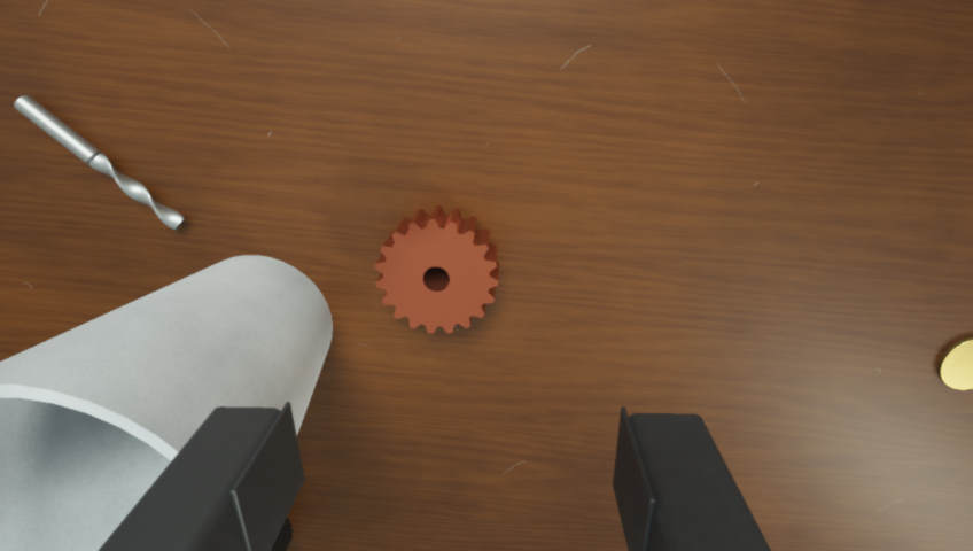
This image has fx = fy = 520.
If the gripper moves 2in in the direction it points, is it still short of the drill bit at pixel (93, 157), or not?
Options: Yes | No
Yes

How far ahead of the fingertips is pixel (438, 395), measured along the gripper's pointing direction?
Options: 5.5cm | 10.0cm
10.0cm

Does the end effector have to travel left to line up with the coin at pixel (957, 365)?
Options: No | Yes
No

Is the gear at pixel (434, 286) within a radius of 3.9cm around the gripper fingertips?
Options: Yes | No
No

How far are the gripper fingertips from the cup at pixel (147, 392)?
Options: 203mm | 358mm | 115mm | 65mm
65mm

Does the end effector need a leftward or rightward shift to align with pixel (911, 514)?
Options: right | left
right

